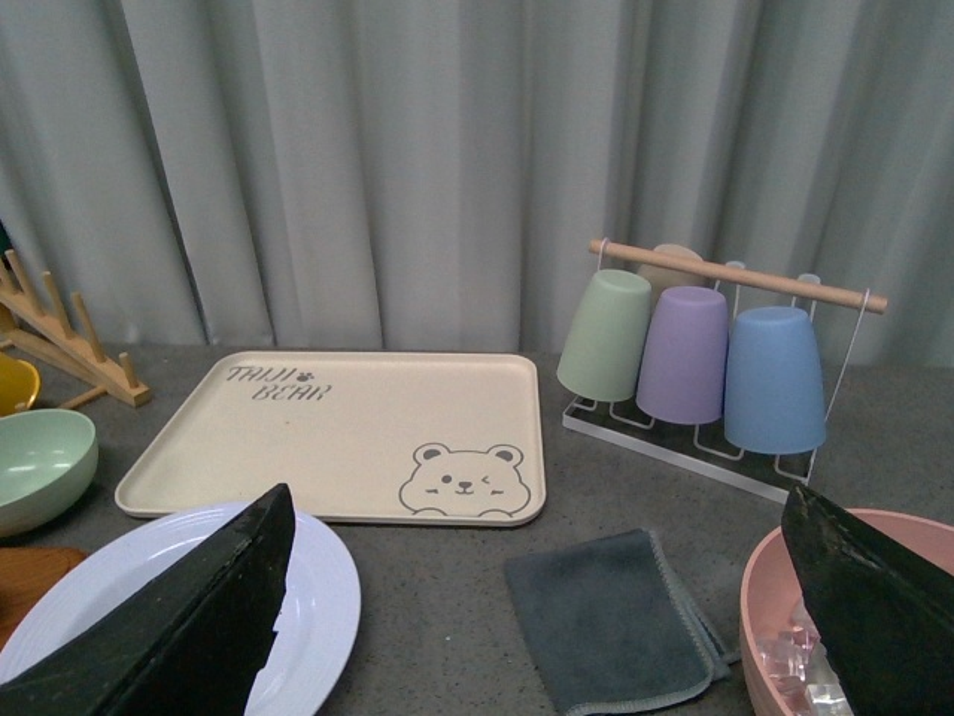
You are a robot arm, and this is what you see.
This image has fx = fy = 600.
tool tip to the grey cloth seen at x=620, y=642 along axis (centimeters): 17.2
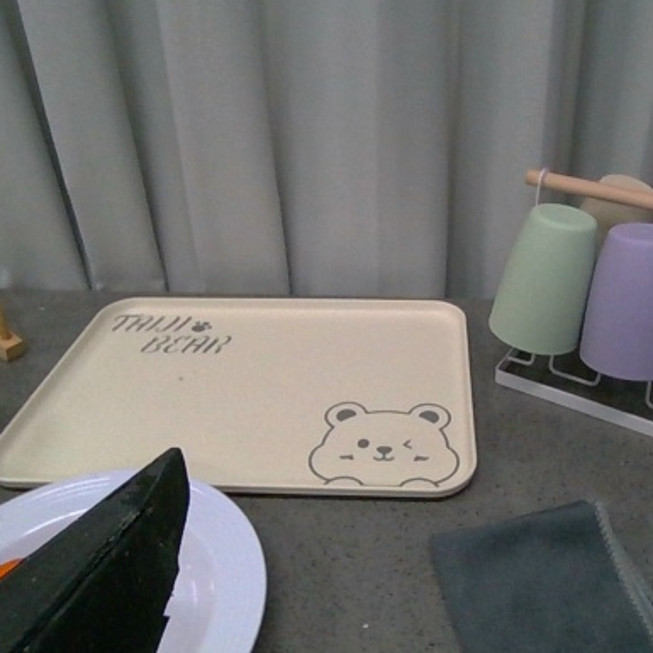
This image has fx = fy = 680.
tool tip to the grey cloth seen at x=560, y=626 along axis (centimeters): 17.3
